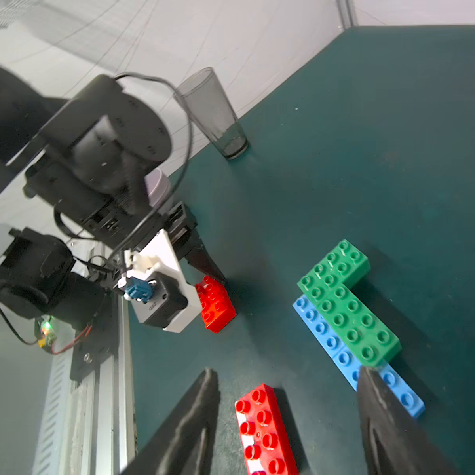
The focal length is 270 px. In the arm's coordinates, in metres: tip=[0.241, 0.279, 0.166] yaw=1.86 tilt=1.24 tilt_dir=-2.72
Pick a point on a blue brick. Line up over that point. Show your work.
Blue brick: at (328, 339)
Spot straight below the gripper: (357, 448)
Error right in the image: about -0.005 m
Error up in the image: about 0.069 m
Image right, in the arm's axes = (cos(yaw), sin(yaw)) = (cos(1.86), sin(1.86)) = (-0.285, 0.958)
Image up, in the arm's axes = (-sin(yaw), cos(yaw)) = (-0.958, -0.285)
Move = error right * image right + error up * image up = -0.005 * (-0.285, 0.958) + 0.069 * (-0.958, -0.285) = (-0.065, -0.024) m
Target = tip + move = (0.241, 0.279) + (-0.065, -0.024) = (0.176, 0.255) m
Length of the move = sqrt((-0.065)^2 + (-0.024)^2) = 0.069 m
Already lined up (within 0.02 m)? 0.069 >= 0.02, so no
